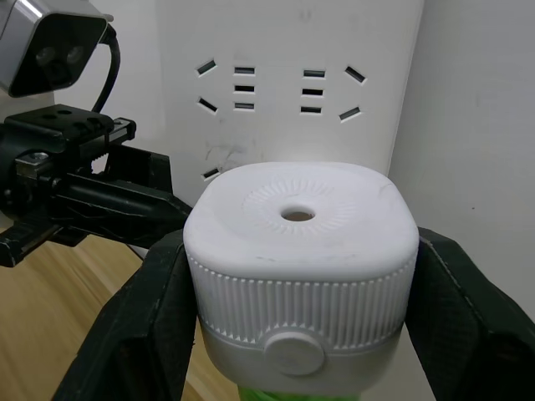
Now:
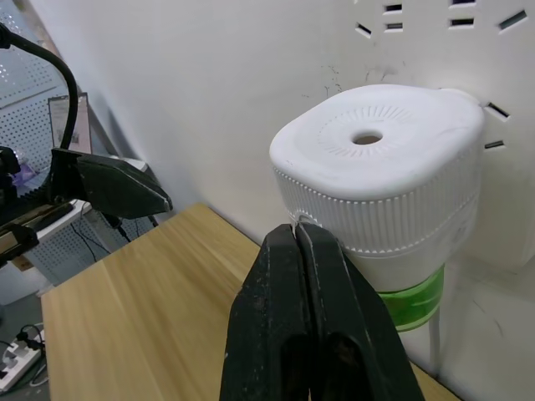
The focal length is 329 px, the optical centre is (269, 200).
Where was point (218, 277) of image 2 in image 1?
[67, 266]
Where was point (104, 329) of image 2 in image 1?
out of view
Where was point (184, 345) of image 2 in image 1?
[14, 338]
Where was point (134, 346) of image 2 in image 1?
out of view
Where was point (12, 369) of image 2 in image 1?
out of view
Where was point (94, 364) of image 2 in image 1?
out of view
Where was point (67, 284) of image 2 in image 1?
out of view
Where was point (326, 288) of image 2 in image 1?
on the gripper
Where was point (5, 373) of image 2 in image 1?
out of view
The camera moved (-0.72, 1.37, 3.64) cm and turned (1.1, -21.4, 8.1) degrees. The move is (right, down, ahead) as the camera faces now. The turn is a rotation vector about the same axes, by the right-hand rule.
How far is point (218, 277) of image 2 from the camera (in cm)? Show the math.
In image 1: (67, 266)
Lens distortion: small
Corrected for the turn = (67, 266) rotated by (-1.1, 21.4, -8.1) degrees = (219, 280)
Disparity in y = 280 - 277 = 3 px, too small to triangulate
Estimated depth: about 41.9 cm
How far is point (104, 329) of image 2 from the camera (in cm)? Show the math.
In image 1: out of view, so can't triangulate
Estimated depth: about 39.7 cm
